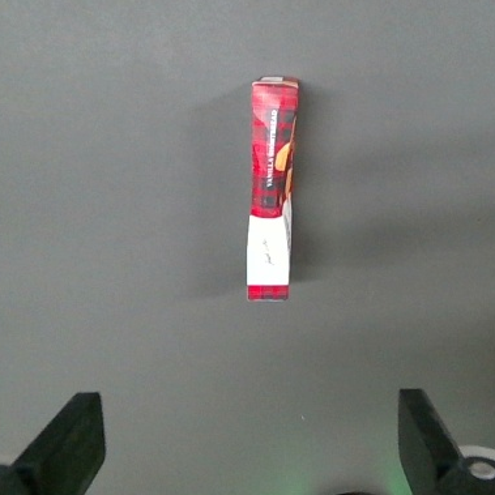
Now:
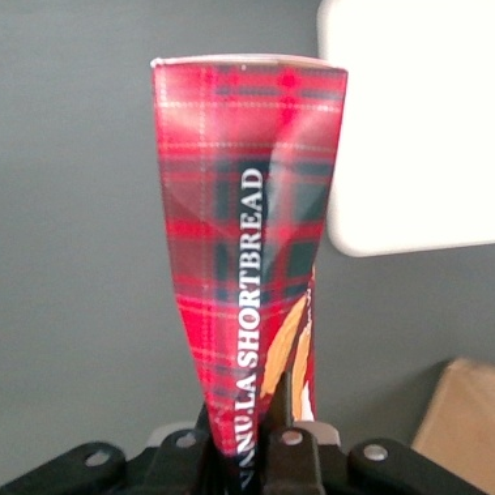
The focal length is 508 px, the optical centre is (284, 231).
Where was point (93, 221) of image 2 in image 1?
[331, 142]
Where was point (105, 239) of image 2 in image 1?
[341, 157]
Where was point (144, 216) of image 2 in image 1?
[375, 131]
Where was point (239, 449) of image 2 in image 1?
moved
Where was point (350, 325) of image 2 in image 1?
out of view
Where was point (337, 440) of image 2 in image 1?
on the gripper
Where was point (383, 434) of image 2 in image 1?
out of view
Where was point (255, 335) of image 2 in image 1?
moved
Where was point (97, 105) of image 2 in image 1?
[329, 33]
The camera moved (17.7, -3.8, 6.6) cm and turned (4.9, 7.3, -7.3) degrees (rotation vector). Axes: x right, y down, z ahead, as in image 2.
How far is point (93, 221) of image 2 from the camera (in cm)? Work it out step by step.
In image 1: (331, 142)
Lens distortion: small
Corrected for the turn = (331, 142) rotated by (-4.9, -7.3, 7.3) degrees = (274, 189)
Parallax in x = 274 − 93 = 181 px
Pixels from centre = 274 − 284 = -10 px
Depth = (focal length × move right − pixels from centre × move ahead) / parallax = (508 × 17.7 − (-10) × 6.6) / 181 = (8991.6 − (-66)) / 181 = 9057.6 / 181 = 50.0 cm
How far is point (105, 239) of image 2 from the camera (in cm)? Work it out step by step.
In image 1: (341, 157)
Lens distortion: small
Corrected for the turn = (341, 157) rotated by (-4.9, -7.3, 7.3) degrees = (282, 205)
Parallax in x = 282 − 105 = 177 px
Pixels from centre = 282 − 284 = -2 px
Depth = (focal length × move right − pixels from centre × move ahead) / parallax = (508 × 17.7 − (-2) × 6.6) / 177 = (8991.6 − (-13.2)) / 177 = 9004.8 / 177 = 50.9 cm
